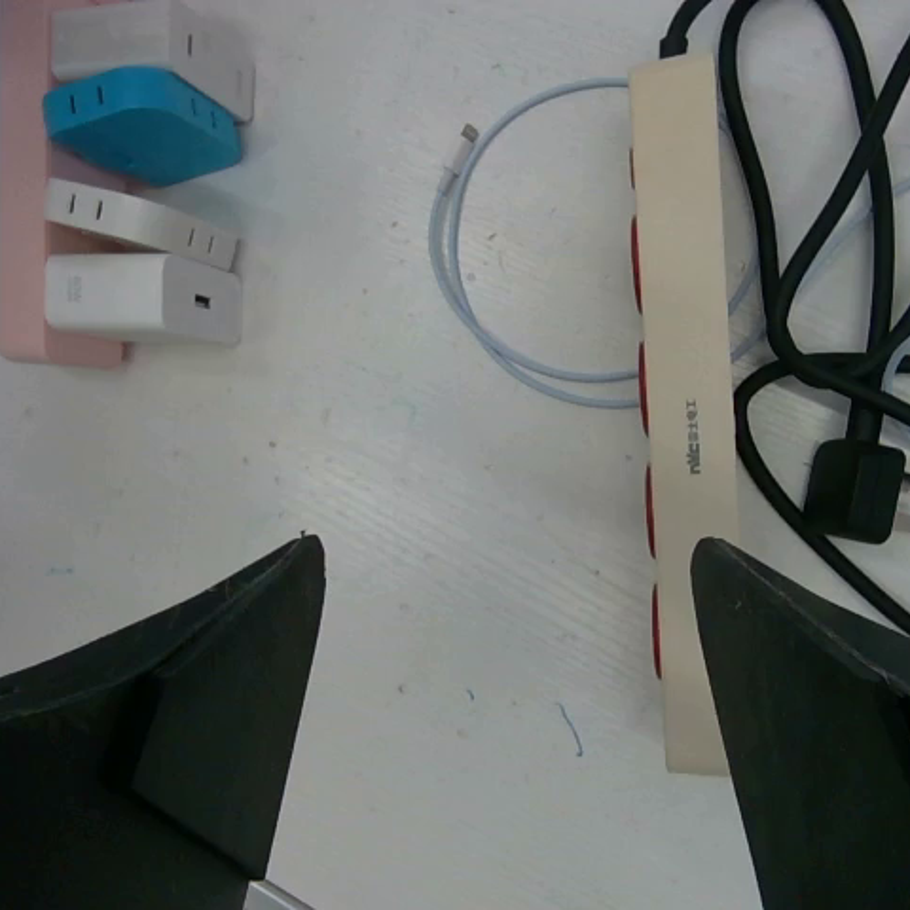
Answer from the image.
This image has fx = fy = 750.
If the white adapter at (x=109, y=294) is going to bump into the beige power strip by moving sideways, it has to move which way in the picture, left or right?
A) right B) left
A
Would a leftward sideways sweep of the gripper, in the camera's view, be the direction that could clip the white adapter?
A) no B) yes
B
